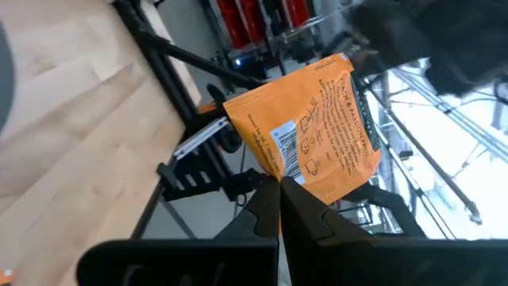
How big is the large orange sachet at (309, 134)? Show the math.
Actual span ≈ 6.2 cm
Edges: (284, 77), (337, 198)
Span in pixels = √((337 - 284)² + (198 - 77)²) = 132 px
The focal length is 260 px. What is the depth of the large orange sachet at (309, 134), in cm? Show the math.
Depth = focal length · actual span / span in pixels = 260 · 6.2 / 132 = 12.2 cm
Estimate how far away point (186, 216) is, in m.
2.089
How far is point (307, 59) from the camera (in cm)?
407.2
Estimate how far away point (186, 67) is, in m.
0.724
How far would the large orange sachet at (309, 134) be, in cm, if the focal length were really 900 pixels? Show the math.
Depth = focal length · actual span / span in pixels = 900 · 6.2 / 132 = 42.3 cm
